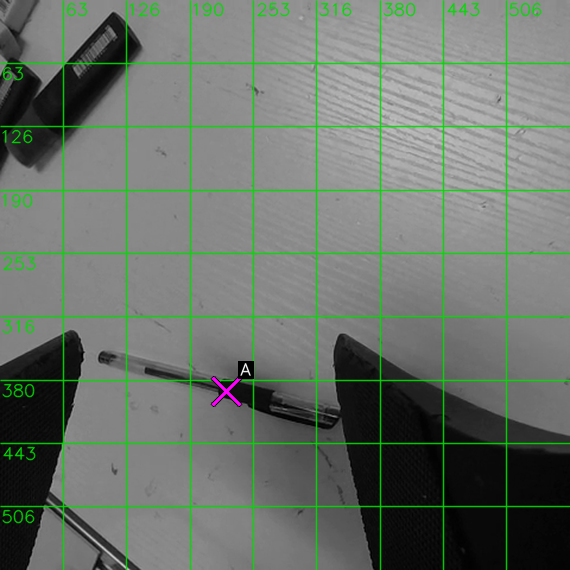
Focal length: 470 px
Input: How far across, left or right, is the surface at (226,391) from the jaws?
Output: 6 mm right
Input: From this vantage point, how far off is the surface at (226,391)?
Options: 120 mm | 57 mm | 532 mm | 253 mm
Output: 253 mm
